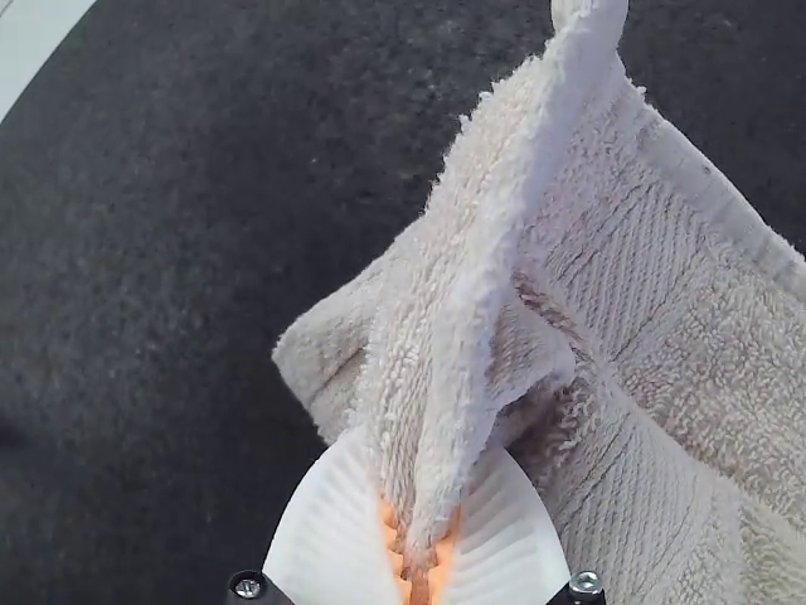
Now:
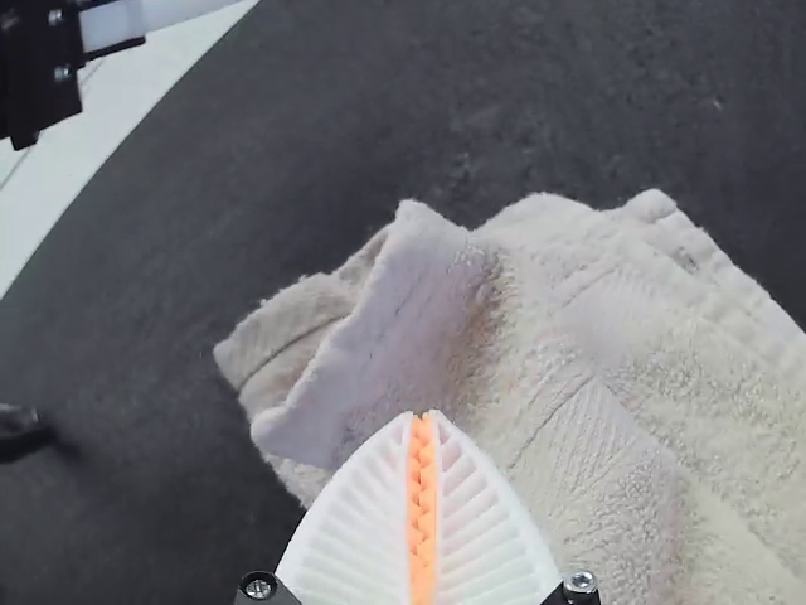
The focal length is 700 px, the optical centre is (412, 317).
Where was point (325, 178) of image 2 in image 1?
[263, 103]
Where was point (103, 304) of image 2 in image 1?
[25, 261]
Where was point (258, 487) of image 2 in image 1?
[211, 478]
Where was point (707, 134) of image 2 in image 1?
[720, 57]
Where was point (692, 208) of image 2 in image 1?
[710, 144]
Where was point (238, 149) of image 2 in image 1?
[162, 75]
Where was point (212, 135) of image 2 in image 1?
[133, 61]
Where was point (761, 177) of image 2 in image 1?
[787, 111]
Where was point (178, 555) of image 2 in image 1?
[130, 556]
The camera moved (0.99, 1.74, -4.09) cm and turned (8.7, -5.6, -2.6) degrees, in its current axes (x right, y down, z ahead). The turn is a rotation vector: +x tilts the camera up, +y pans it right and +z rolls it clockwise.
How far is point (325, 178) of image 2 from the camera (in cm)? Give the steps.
Same point in image 1: (263, 103)
Lens distortion: too large to triangulate
Estimated depth ≈ 30.4 cm
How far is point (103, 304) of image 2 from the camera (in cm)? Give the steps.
Same point in image 1: (25, 261)
Lens distortion: too large to triangulate
Estimated depth ≈ 35.5 cm
